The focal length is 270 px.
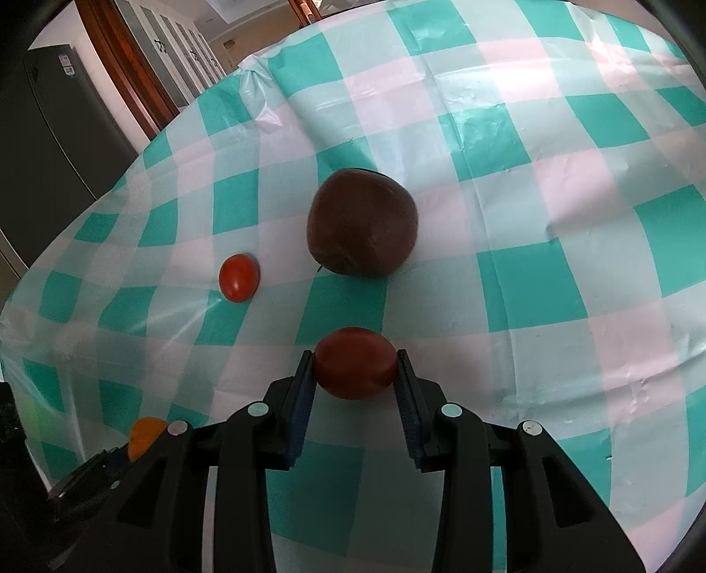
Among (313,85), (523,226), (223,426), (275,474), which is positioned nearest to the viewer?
(223,426)

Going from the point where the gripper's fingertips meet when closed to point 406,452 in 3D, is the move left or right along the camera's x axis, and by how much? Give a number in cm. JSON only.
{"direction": "right", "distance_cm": 2.1}

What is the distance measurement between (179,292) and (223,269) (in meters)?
0.063

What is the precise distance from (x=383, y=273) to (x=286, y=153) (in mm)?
149

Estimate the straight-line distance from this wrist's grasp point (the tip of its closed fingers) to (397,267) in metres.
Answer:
0.062

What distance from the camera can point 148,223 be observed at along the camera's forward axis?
0.813 feet

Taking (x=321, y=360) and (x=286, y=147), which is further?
(x=286, y=147)

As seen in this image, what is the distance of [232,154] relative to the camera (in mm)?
224

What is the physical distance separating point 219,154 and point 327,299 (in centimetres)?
19.4

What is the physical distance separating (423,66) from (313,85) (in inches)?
3.49

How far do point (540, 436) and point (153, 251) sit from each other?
0.337m

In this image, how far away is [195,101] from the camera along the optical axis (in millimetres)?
188

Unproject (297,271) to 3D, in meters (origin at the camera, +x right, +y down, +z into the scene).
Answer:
(-0.042, -0.016, 0.202)

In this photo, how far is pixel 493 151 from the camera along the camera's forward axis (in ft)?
0.505

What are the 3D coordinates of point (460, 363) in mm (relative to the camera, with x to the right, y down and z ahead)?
(48, 31, 112)

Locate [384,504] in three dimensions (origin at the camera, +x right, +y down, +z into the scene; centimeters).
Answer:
(1.3, 8.5, 8.5)

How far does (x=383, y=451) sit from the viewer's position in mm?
101

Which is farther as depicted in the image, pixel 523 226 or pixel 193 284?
pixel 193 284

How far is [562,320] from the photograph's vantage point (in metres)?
0.101

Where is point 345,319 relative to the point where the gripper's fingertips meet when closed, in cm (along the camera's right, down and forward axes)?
(-0.5, -2.2, 2.7)

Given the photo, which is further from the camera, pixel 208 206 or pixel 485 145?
pixel 208 206

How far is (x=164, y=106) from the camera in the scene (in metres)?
0.732

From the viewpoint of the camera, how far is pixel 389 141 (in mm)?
177

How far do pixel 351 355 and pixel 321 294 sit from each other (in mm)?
79

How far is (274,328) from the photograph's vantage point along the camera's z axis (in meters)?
0.175

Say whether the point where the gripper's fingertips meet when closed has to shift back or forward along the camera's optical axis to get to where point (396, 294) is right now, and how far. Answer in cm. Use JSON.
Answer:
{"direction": "forward", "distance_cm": 2.4}

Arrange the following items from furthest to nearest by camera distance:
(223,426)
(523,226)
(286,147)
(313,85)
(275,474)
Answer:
1. (286,147)
2. (313,85)
3. (523,226)
4. (275,474)
5. (223,426)
